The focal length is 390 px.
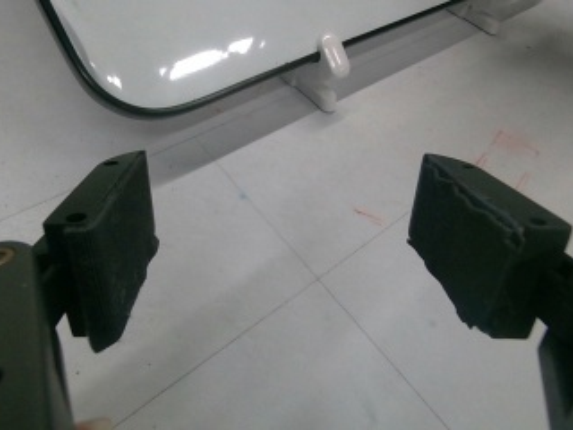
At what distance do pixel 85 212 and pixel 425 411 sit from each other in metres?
0.129

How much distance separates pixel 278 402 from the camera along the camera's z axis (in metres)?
0.131

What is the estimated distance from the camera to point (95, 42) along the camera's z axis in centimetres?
13.9

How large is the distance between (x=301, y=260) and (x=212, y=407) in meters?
0.066

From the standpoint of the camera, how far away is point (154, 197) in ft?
0.550

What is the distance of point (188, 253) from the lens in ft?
0.511

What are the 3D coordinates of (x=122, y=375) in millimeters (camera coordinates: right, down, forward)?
(-55, 54, 126)

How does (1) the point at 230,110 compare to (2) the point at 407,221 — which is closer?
(2) the point at 407,221

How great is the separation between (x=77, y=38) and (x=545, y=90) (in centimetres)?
28.3

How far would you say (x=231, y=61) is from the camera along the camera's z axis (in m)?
0.169

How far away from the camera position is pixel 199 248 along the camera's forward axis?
15.8cm

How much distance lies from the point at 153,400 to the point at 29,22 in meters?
0.229

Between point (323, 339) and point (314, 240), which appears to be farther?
point (314, 240)

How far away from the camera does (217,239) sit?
0.162m

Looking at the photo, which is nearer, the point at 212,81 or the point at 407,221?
the point at 212,81

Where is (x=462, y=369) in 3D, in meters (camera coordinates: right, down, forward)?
(0.066, 0.058, 0.149)

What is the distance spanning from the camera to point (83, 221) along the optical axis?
0.073 metres

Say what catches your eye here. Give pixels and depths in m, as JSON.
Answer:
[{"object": "small white clip", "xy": [332, 56], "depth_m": 0.193}]
